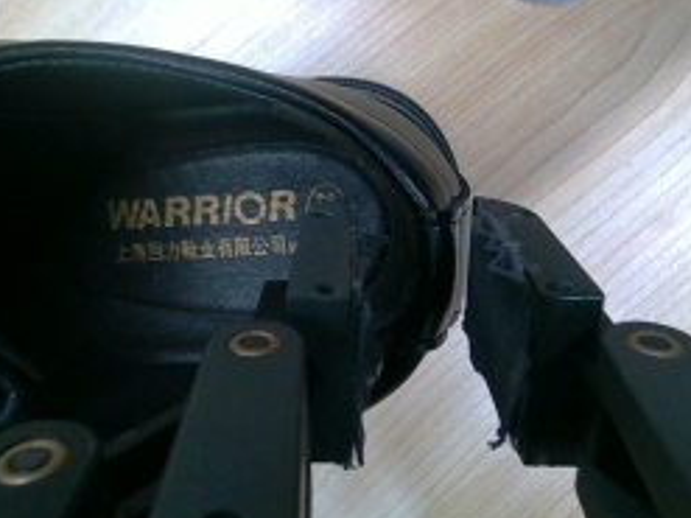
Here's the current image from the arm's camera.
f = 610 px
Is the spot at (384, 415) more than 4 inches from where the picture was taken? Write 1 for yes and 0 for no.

1

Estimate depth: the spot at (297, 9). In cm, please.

18.3

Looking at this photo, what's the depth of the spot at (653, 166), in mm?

196

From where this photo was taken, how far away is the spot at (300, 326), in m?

0.079

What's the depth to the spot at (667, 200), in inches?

7.8

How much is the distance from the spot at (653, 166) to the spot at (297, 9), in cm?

12.5

